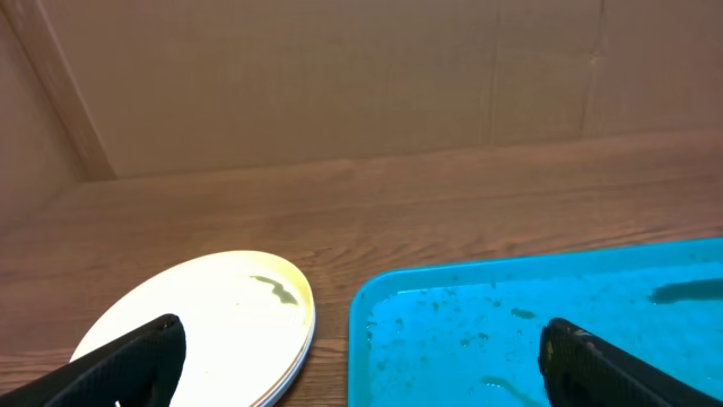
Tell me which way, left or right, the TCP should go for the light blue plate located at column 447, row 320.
right

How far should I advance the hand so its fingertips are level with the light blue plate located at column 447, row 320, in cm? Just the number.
15.8

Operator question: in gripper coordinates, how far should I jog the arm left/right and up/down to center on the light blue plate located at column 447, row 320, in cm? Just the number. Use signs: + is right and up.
(7.0, -14.6)

